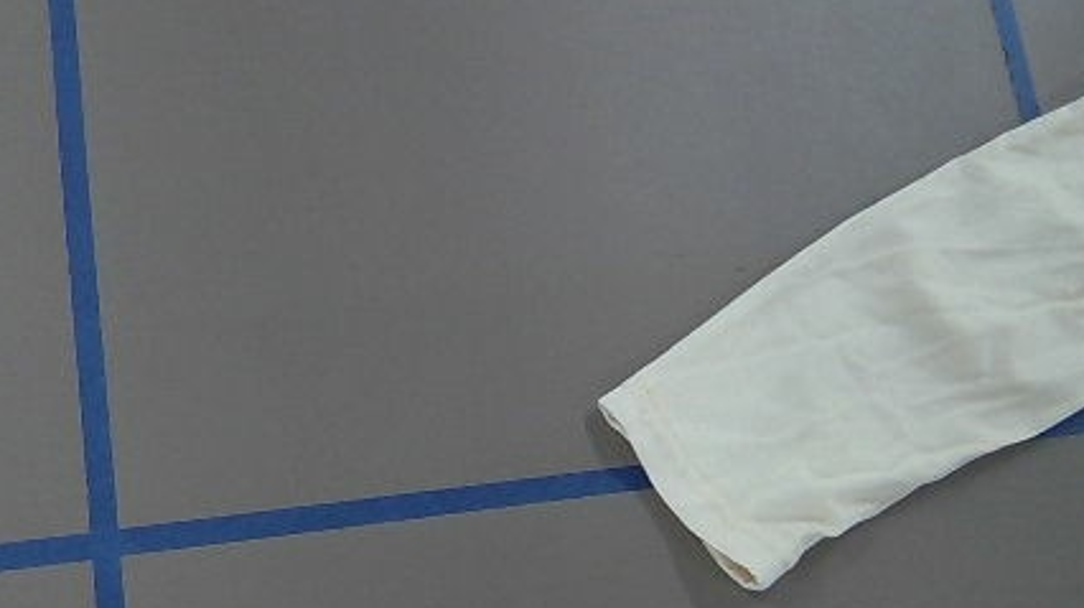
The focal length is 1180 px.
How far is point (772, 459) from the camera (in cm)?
45.6
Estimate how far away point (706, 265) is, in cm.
47.7
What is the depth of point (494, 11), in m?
0.49
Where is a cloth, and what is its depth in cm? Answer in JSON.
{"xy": [1080, 253], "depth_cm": 49.4}
